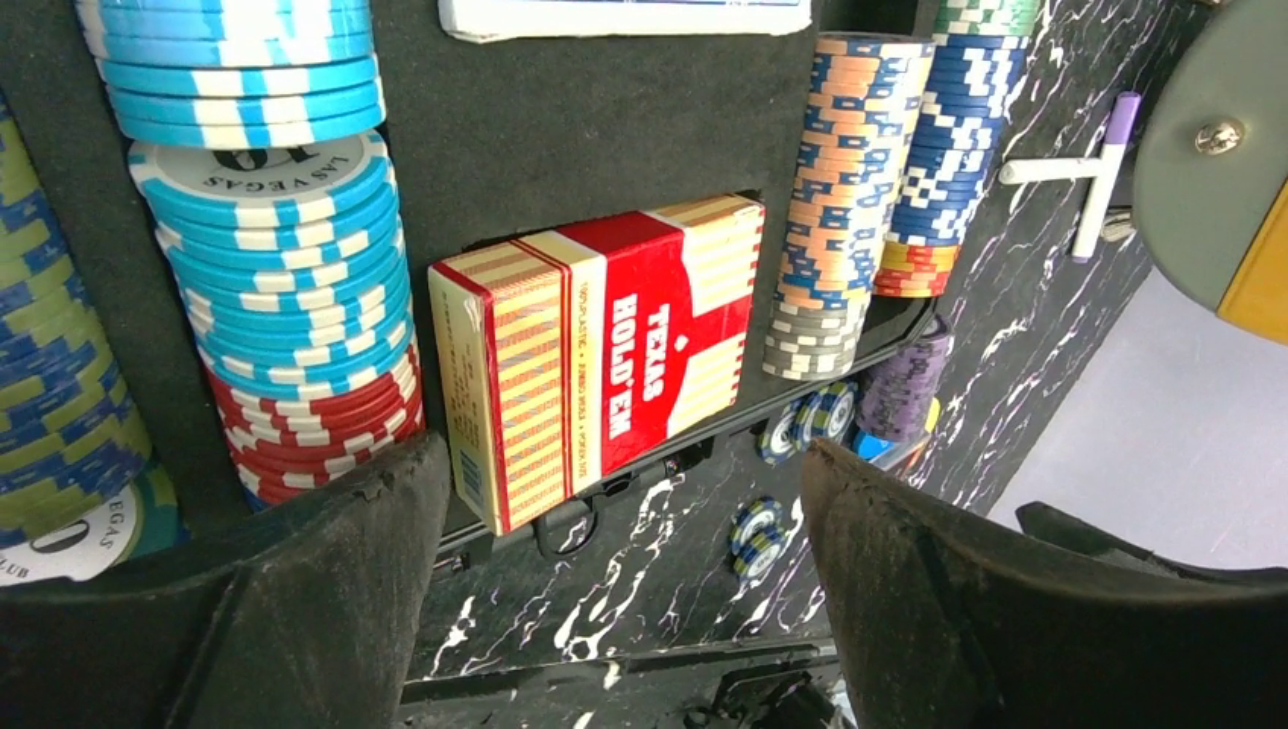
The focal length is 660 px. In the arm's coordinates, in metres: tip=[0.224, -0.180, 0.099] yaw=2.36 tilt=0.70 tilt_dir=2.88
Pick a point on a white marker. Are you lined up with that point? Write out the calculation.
White marker: at (1129, 99)
Spot straight below the gripper: (580, 413)
Offset right in the image ≈ 0.443 m
Offset up in the image ≈ 0.028 m
Image right, in the arm's axes = (cos(yaw), sin(yaw)) = (cos(2.36), sin(2.36)) = (-0.710, 0.704)
Image up, in the arm's axes = (-sin(yaw), cos(yaw)) = (-0.704, -0.710)
Move = offset right * image right + offset up * image up = 0.443 * (-0.710, 0.704) + 0.028 * (-0.704, -0.710) = (-0.334, 0.292) m
New position = tip + move = (0.224, -0.180) + (-0.334, 0.292) = (-0.110, 0.112) m
Length of the move = sqrt((-0.334)^2 + 0.292^2) = 0.444 m
Lined up (within 0.02 m)? 0.444 >= 0.02, so no
